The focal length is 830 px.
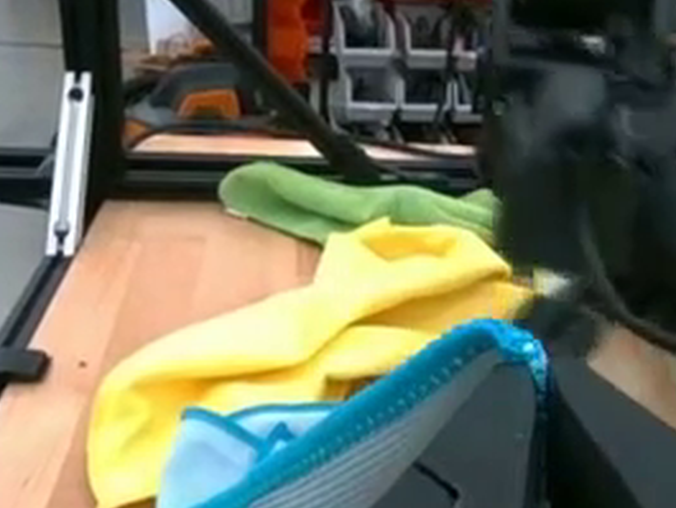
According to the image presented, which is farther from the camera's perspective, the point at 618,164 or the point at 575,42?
the point at 575,42

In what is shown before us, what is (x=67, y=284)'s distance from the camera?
1.932 ft

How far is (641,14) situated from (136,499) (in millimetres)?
313

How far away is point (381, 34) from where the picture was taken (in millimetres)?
2369

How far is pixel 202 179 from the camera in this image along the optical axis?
0.739 m

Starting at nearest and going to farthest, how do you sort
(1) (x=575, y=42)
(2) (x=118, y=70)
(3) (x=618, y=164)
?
(3) (x=618, y=164), (1) (x=575, y=42), (2) (x=118, y=70)

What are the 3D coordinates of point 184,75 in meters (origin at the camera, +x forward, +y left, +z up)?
(2.382, 0.415, 0.497)

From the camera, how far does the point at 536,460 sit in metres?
0.084

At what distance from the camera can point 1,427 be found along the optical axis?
1.458ft

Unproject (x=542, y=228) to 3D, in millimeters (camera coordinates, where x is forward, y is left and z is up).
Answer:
(336, -85, 11)

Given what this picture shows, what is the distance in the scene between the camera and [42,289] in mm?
580

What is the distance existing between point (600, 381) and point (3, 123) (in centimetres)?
360.0

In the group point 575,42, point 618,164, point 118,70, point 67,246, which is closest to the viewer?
point 618,164

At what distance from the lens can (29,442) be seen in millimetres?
434

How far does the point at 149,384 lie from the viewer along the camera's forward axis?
1.445ft

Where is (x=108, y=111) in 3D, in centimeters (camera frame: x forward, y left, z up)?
(70.1, 18.2, 11.6)

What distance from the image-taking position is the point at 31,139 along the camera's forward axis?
3.260 meters

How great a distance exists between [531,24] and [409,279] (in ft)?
0.688

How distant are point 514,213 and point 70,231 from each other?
0.402m

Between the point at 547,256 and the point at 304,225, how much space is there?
35.5cm

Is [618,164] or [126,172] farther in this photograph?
[126,172]

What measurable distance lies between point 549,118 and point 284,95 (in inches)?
15.98

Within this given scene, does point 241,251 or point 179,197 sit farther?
point 179,197
